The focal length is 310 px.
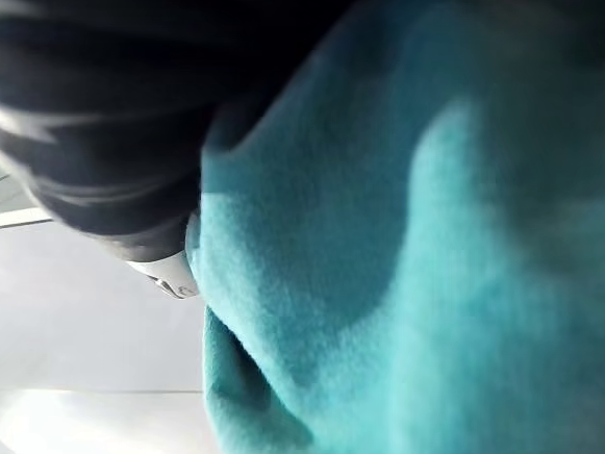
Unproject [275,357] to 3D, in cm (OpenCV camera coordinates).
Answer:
(-0.6, 2.8, 6.4)

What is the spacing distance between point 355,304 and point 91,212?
0.210ft

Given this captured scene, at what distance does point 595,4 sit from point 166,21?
0.222 ft

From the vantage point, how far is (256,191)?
0.061m

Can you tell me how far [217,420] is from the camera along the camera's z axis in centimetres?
7.5

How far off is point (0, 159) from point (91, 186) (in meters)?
0.017

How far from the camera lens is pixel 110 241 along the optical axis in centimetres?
8.2

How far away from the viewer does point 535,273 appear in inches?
1.87

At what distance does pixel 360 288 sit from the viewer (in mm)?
62

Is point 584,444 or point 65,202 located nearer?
point 584,444

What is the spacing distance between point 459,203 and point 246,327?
0.047m

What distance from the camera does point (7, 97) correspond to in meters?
0.048

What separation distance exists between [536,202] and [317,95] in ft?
0.133

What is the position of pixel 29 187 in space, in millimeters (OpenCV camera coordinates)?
(-58, -8, 64)

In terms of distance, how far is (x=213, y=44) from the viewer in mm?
51

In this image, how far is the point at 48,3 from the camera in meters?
0.037

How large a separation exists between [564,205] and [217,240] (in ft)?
0.199

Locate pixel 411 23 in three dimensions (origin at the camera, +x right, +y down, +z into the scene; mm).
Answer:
(19, -36, 59)

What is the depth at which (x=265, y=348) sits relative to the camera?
0.212 ft

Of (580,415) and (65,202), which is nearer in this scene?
(580,415)
